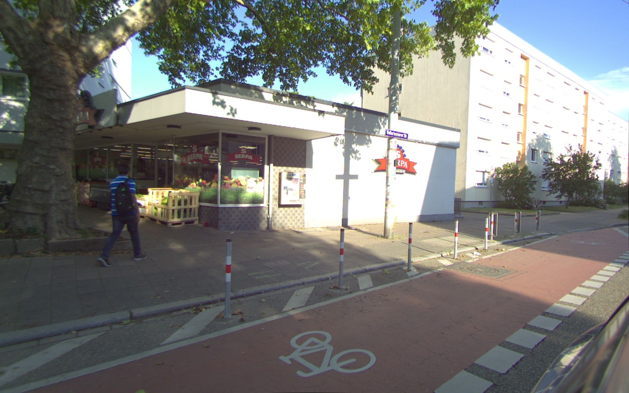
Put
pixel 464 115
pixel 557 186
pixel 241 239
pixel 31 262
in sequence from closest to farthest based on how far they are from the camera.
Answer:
1. pixel 31 262
2. pixel 241 239
3. pixel 464 115
4. pixel 557 186

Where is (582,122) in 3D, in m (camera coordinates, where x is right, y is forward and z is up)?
(34.32, 41.04, 8.49)

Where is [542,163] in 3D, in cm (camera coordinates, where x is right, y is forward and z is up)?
(2464, 3452, 299)

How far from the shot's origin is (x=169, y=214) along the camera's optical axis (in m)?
9.39

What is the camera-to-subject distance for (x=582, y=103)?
134ft

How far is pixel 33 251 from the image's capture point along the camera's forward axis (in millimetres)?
5885

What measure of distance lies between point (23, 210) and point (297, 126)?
603 centimetres

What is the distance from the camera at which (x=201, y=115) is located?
769 centimetres

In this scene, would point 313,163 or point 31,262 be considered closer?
point 31,262

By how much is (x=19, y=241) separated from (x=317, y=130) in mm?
6980

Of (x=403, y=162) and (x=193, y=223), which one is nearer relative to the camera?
(x=193, y=223)

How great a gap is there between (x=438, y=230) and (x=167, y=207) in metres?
9.29

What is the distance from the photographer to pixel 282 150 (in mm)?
10725

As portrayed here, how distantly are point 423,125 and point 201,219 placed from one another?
33.6ft

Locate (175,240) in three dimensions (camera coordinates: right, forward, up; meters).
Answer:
(-3.30, 7.94, -1.13)

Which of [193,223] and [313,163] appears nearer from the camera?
[193,223]

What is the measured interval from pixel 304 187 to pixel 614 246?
993 centimetres

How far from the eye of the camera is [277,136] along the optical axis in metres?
10.6

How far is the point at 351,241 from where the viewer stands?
29.7 ft

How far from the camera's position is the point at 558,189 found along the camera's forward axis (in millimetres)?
31906

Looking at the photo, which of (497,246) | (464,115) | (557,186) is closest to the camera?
(497,246)

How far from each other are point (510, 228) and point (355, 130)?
8.10 meters

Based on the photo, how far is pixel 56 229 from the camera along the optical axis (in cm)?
624
